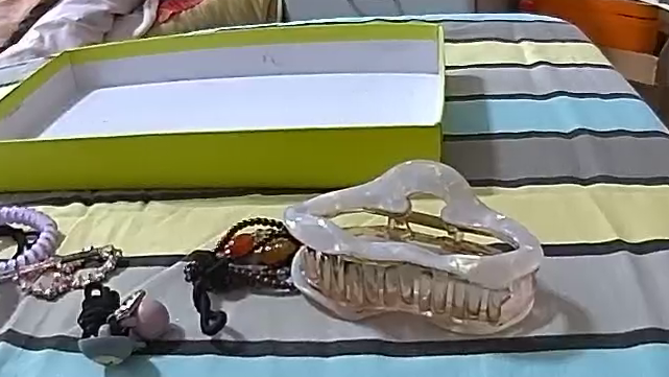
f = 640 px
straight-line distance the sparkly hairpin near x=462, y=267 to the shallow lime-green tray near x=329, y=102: 20.7 centimetres
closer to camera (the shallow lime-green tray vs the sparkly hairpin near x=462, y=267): the sparkly hairpin
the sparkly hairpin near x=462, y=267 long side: 8.8 centimetres
